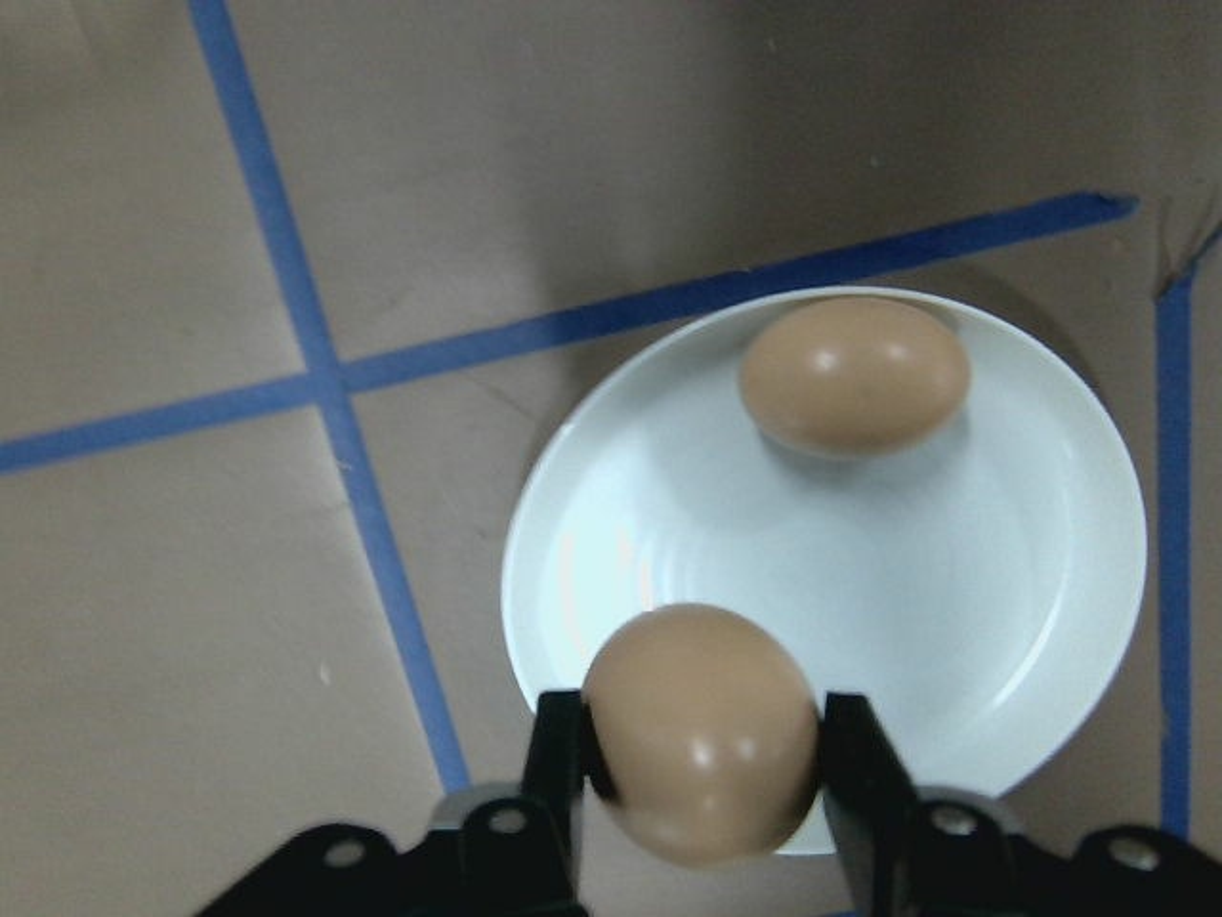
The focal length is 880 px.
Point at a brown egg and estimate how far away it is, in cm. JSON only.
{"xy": [699, 728], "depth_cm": 13.9}
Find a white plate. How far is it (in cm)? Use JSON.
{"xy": [953, 574], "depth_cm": 26.8}
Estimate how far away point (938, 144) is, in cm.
23.4
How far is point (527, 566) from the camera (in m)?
0.26
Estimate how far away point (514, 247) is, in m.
0.24
